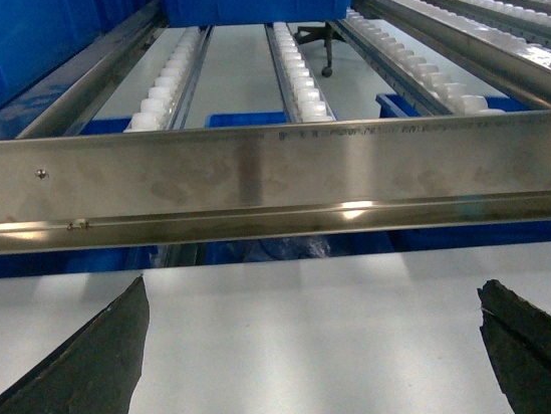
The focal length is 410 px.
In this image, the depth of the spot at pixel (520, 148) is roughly 289 millimetres.
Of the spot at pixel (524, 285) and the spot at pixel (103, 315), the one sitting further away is the spot at pixel (524, 285).
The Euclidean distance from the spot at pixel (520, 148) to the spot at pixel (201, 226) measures 240 millimetres.
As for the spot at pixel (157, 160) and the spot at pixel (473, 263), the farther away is the spot at pixel (473, 263).
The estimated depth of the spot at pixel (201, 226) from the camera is 310 millimetres.
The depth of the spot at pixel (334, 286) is 387 millimetres.
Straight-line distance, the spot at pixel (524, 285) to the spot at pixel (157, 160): 356 millimetres.
